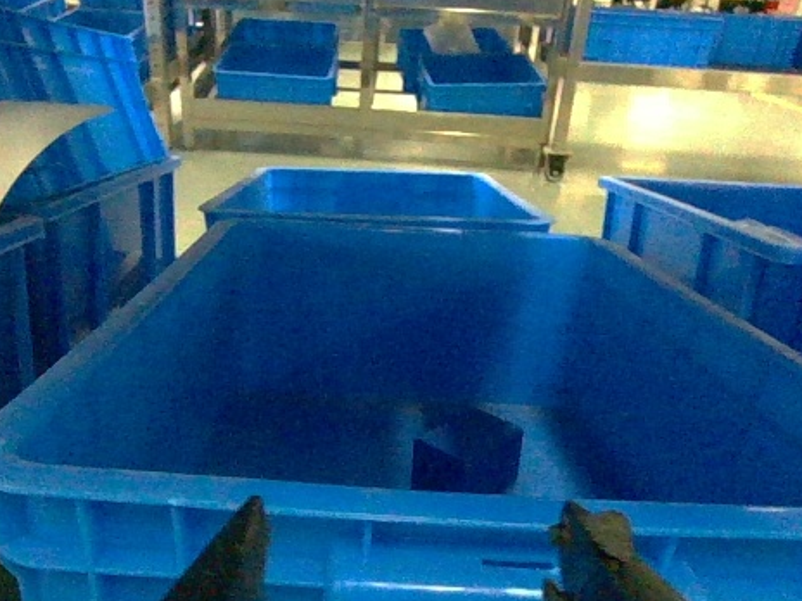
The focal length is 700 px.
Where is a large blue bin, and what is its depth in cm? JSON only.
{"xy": [292, 194], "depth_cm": 100.8}
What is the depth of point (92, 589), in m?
0.198
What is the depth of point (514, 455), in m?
0.489
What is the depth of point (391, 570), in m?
0.187
